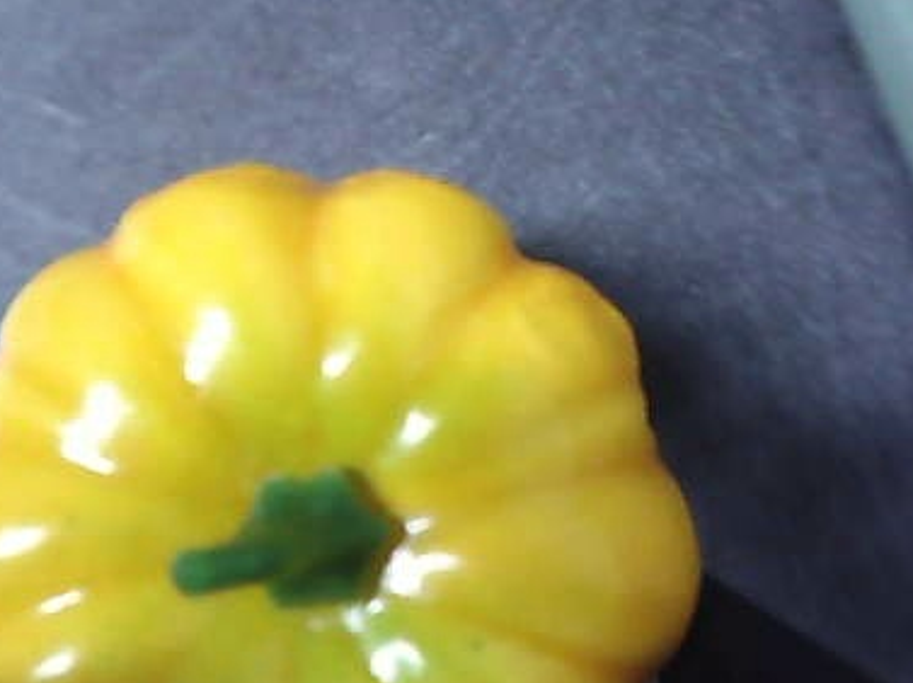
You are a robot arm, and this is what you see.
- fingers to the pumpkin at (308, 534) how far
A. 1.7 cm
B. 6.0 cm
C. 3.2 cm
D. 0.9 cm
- C
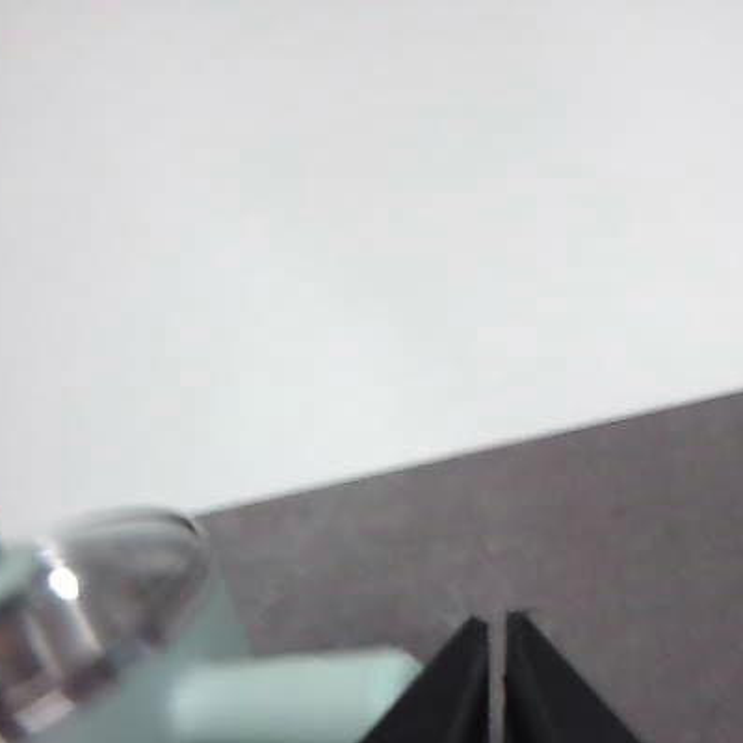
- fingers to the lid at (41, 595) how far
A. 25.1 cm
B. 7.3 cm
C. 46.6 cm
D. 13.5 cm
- A
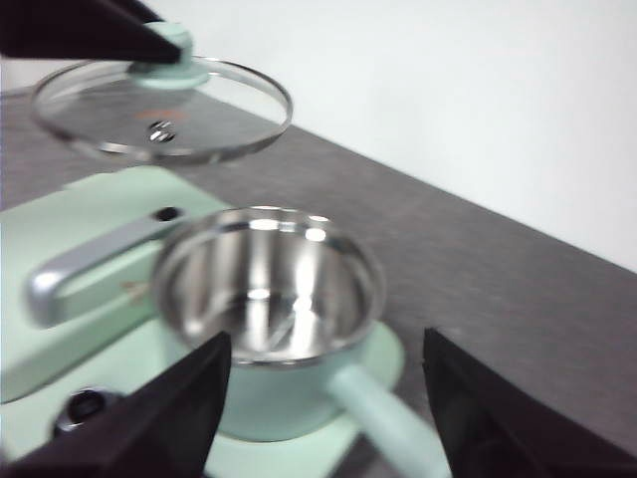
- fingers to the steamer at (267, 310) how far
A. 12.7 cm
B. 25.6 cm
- B
